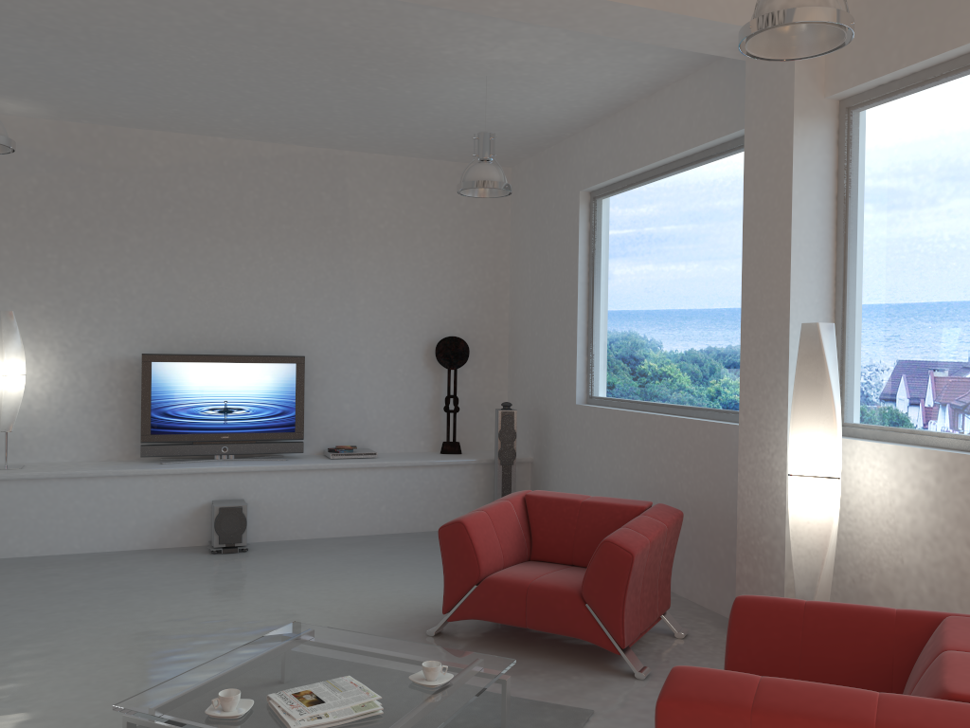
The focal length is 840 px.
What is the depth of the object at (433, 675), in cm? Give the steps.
Edges: (410, 675), (453, 675)
Actual span ≈ 17.3 cm
Span in the image = 453 - 410 = 43 px
Depth = focal length * actual span / span in the image = 840 * 17.3 / 43 = 338.0 cm
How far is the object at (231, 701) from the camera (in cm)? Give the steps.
Edges: (208, 706), (252, 706)
Actual span ≈ 16.1 cm
Span in the image = 252 - 208 = 44 px
Depth = focal length * actual span / span in the image = 840 * 16.1 / 44 = 307.4 cm
